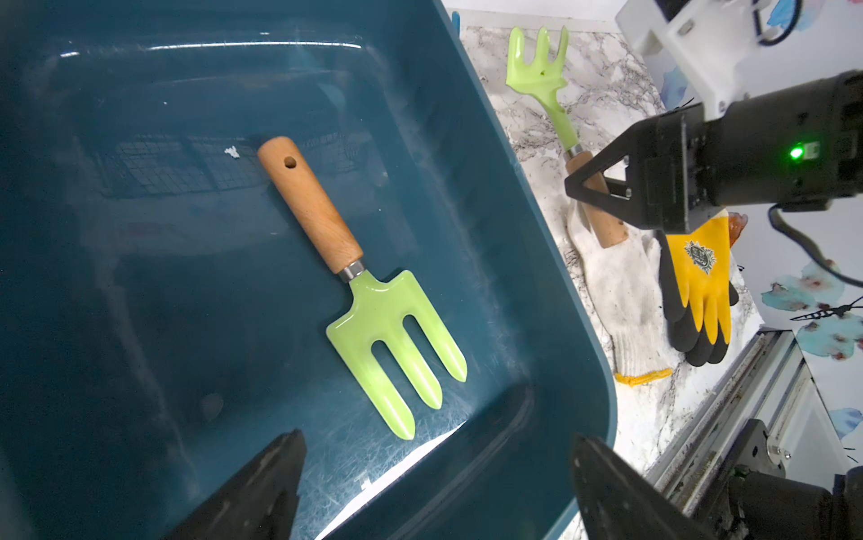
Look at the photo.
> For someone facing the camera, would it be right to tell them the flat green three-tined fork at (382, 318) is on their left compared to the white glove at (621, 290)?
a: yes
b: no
b
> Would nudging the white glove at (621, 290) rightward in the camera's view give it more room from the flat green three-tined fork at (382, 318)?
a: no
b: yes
b
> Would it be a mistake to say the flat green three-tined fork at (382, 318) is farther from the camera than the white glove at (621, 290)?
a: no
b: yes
b
